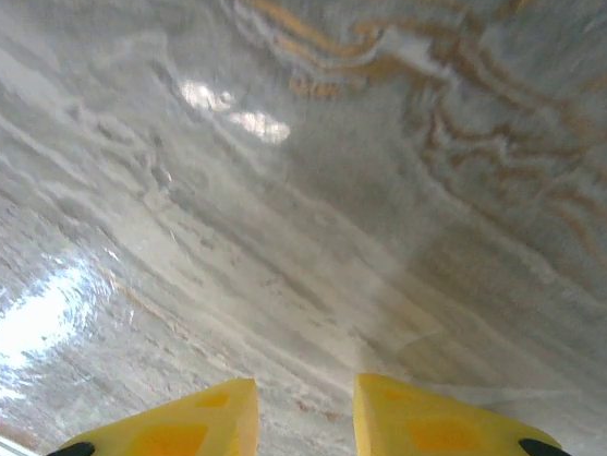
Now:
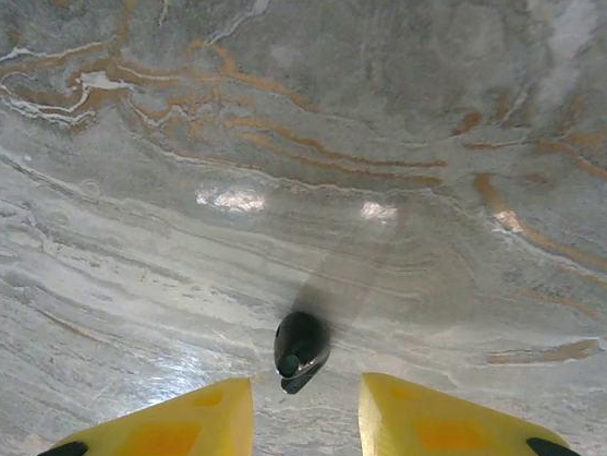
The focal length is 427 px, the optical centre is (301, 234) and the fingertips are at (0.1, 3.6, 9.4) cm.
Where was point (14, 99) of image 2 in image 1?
[242, 6]
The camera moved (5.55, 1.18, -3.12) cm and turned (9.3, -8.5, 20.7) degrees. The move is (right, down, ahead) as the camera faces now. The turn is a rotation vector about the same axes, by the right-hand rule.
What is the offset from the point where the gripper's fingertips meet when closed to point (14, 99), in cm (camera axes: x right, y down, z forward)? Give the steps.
In image 1: (242, 6)
Lens distortion: small
With the camera's turn undone = (242, 6) rotated by (-9.3, 8.5, -20.7) degrees = (248, 112)
Shift in x = 248 - 14 = 234 px
Pixels from centre = 248 - 301 = -53 px
Depth = (focal length · move right - pixels from centre · move ahead) / shift = (427 · 5.55 - (-53) · (-3.12)) / 234 = (2369.85 - 165.36) / 234 = 2204.49 / 234 = 9.4 cm
Right of the camera = (x - centre x) · depth / focal length = (14 - 301) · 9.4 / 427 = -6.3 cm
Down from the camera = (y - centre y) · depth / focal length = (99 - 234) · 9.4 / 427 = -3.0 cm
From the fingertips = (right, down, depth) - fingertips = (-6.3, -3.0, 9.4) - (0.1, 3.6, 9.4) = (-6.4, -6.6, 0.0) cm
Between the fingers? no
